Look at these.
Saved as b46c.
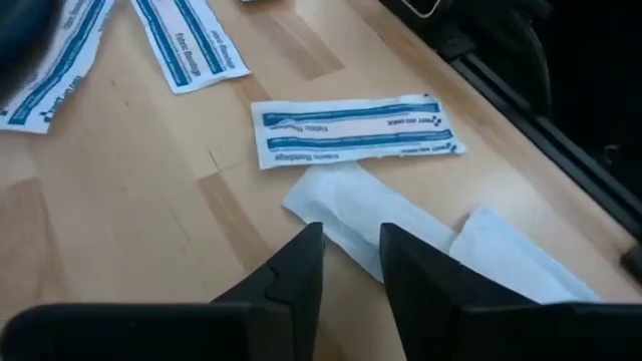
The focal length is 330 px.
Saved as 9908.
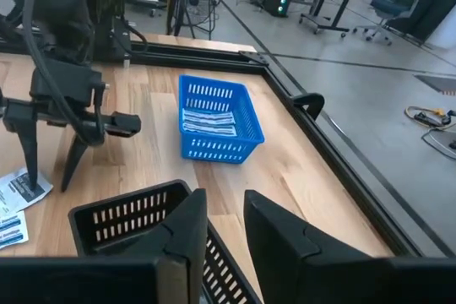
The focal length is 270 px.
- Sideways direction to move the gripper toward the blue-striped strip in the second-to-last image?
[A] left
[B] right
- A
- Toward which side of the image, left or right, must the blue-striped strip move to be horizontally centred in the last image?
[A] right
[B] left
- A
